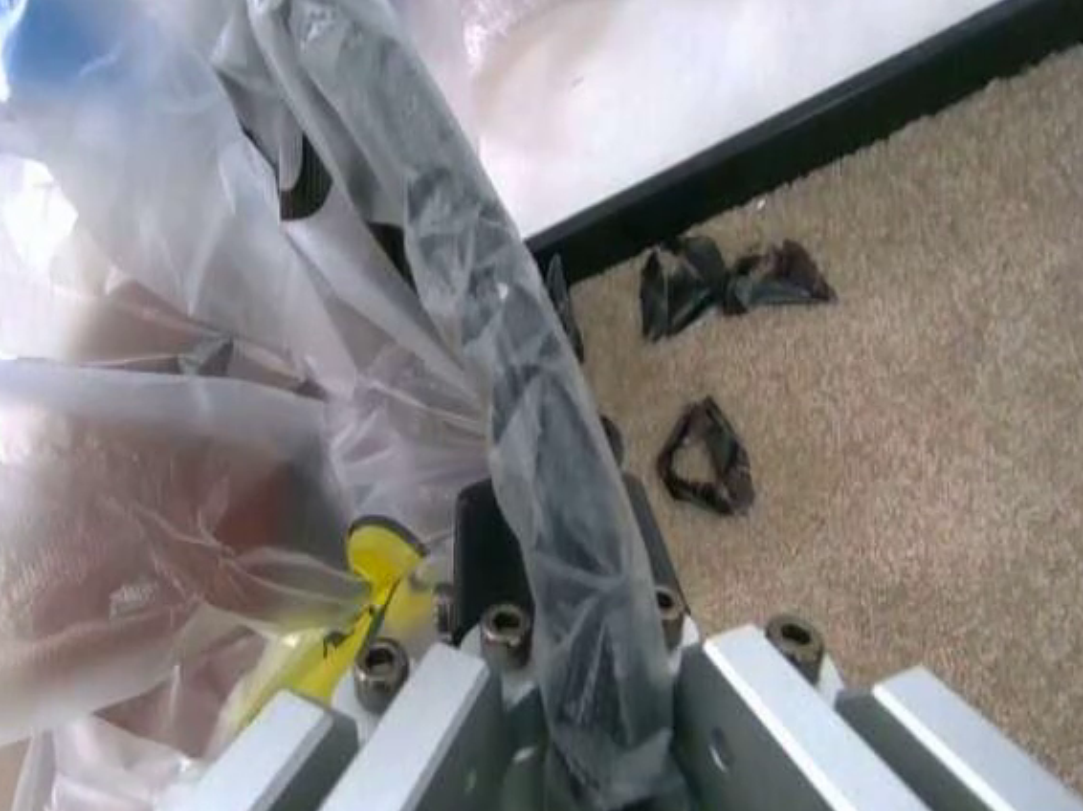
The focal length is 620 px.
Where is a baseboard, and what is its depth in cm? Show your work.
Location: (762, 146)
Edge pixels: (800, 103), (829, 164)
Size in pixels = sqrt((829 - 800)^2 + (164 - 103)^2) = 68 px
Physical size: about 4.5 cm
Distance = focal length * physical size / size in pixels = 620 * 4.5 / 68 = 41.0 cm
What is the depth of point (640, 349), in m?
0.465
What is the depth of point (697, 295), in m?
0.455
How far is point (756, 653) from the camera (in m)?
0.081
